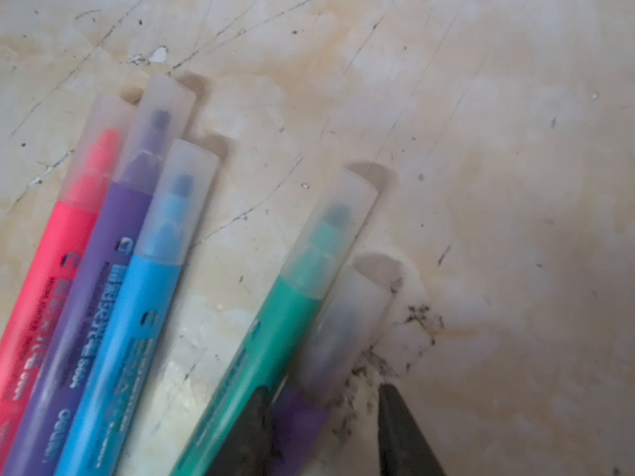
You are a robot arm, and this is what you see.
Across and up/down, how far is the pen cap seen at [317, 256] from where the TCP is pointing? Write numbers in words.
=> Left: zero inches, then up: one inch
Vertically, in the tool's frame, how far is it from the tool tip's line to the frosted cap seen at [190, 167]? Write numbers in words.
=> Up: two inches
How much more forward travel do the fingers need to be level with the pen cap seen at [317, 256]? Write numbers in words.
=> One inch
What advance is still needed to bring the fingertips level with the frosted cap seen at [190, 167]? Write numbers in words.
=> Two inches
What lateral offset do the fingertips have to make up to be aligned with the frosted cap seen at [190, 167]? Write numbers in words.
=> Left: two inches
